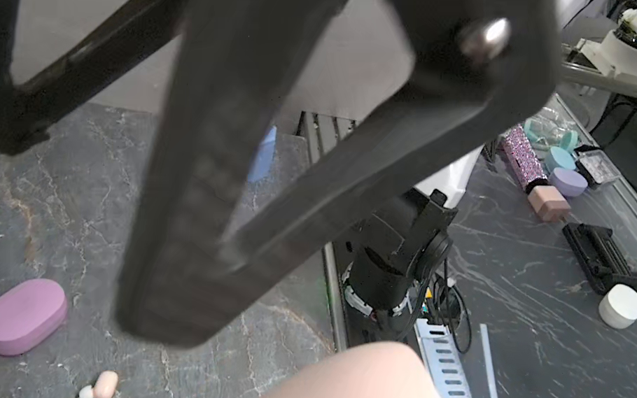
### Which of pixel (283, 197) and pixel (485, 319) is the camera farther from?
I'd go with pixel (485, 319).

### Estimate the camera's range to pixel (340, 312).
That's 46.9cm.

### What distance separates pixel (88, 376) from the camera?
Somewhere near 36.9cm.

### I want to know how far pixel (597, 156) is from the camera.
Somewhere near 80.9cm.

### Quick one: depth of pixel (586, 175)?
That's 76.9cm.

### Estimate the real-world distance between pixel (597, 156) and pixel (586, 175).
Best guess: 6.8cm.

